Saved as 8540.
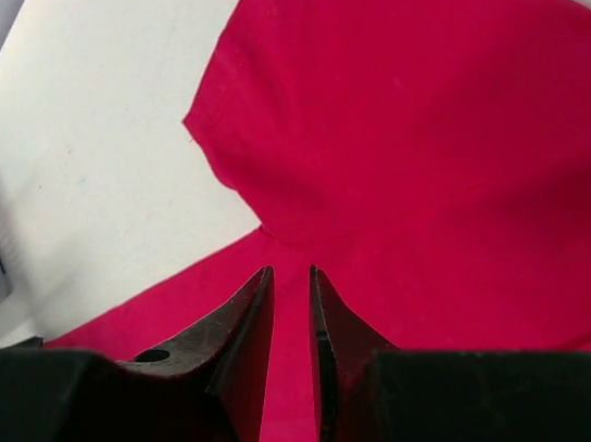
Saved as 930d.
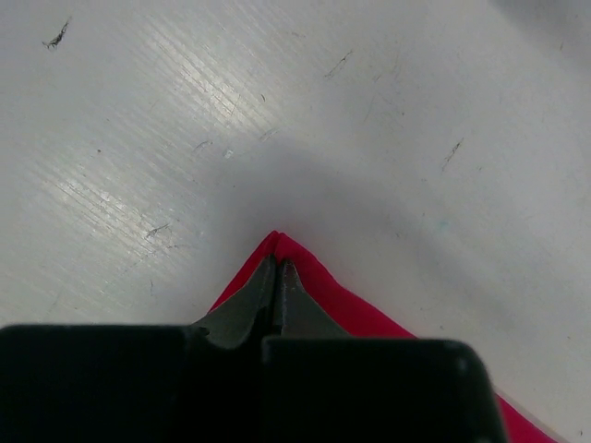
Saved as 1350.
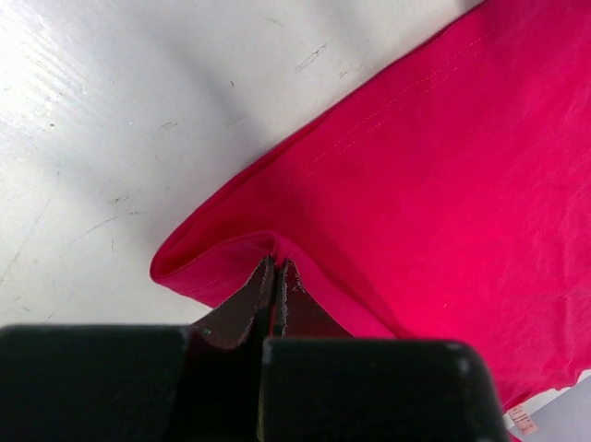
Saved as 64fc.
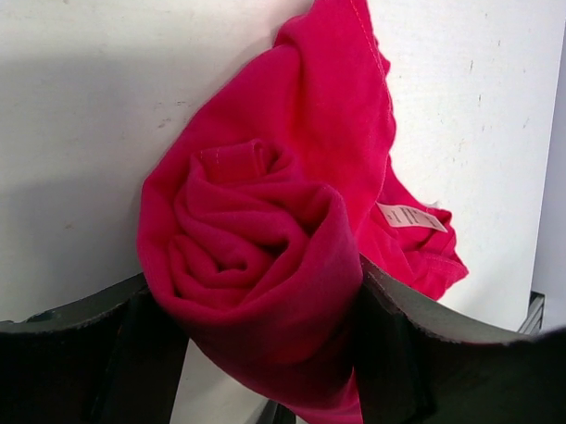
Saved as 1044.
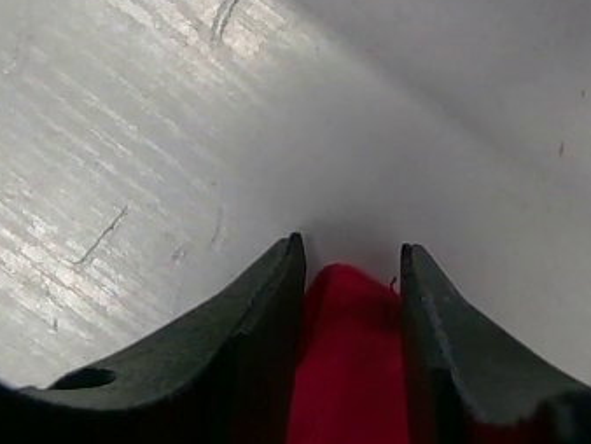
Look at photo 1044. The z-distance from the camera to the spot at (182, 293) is 157 mm.
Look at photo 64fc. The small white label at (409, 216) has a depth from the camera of 238 mm.
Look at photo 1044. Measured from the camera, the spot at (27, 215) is 153 mm away.
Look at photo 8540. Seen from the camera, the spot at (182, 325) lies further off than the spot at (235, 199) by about 60 mm.
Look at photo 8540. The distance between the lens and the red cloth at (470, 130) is 188 mm.
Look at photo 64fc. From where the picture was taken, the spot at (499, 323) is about 495 mm away.
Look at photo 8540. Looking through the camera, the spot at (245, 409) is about 84 mm away.
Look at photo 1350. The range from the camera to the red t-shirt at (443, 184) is 218 mm.
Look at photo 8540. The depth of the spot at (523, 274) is 185 mm.
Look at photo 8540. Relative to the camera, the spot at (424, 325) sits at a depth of 218 mm.
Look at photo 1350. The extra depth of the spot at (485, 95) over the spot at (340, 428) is 159 mm.
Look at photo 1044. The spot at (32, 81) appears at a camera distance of 149 mm.
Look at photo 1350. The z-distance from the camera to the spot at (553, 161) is 242 mm.
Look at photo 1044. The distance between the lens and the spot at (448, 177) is 154 mm.
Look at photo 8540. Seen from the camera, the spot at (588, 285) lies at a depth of 171 mm.
